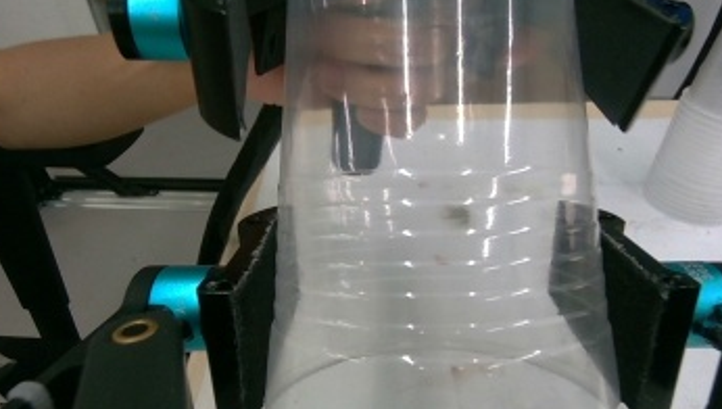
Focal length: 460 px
Prompt: Determine whether the spot at pixel <224, 341> is located at a distance greater than 200 mm from the camera.
[a] No
[b] Yes
Response: a

Prompt: Pick the nearer of the spot at pixel <5, 174> and the spot at pixel <55, 9>.
[a] the spot at pixel <5, 174>
[b] the spot at pixel <55, 9>
Response: a

Prompt: Of the spot at pixel <704, 117> and the spot at pixel <472, 111>, is the latter farther from the camera?
[a] Yes
[b] No
Response: b

Prompt: So how far away from us is the spot at pixel <34, 17> in this picture?
[a] 2361 mm
[b] 6227 mm
[c] 3835 mm
Response: a

